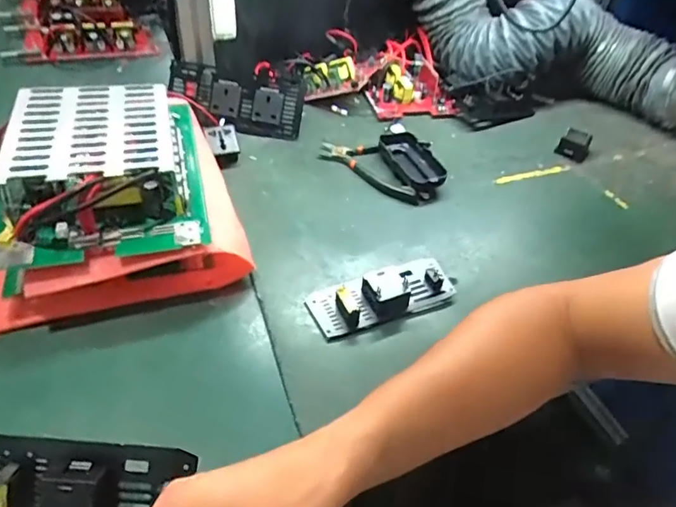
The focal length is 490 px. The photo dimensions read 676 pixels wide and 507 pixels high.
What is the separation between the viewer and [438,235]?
0.562 metres

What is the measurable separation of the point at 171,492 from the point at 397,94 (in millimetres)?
651

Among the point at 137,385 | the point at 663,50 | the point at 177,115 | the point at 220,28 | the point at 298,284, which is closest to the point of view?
the point at 137,385

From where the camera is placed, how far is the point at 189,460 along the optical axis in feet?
1.068

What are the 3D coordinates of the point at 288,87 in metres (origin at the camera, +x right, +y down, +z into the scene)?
(-0.066, -0.220, 0.657)

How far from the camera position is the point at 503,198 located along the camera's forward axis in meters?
0.623

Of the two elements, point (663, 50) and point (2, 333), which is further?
point (663, 50)

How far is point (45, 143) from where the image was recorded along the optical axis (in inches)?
17.26

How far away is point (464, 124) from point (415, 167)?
6.96 inches

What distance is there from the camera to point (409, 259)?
539 millimetres

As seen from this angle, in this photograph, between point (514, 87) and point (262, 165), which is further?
point (514, 87)

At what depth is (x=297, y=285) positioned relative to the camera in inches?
19.47

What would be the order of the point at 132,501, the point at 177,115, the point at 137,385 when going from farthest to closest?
the point at 177,115
the point at 137,385
the point at 132,501

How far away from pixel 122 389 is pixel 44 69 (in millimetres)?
592

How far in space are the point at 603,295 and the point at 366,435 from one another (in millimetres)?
203

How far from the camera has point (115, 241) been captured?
0.434 m

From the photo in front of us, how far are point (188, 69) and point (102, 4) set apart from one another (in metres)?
0.360

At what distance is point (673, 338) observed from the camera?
0.940 ft

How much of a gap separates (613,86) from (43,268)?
0.832 metres

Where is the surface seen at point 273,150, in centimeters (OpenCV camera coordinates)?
(-8.5, -13.7, 65.9)

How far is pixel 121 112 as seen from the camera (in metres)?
0.487

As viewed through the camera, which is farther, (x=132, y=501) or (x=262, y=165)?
(x=262, y=165)

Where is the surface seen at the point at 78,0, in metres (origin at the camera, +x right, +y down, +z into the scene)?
(-0.463, -0.452, 0.894)
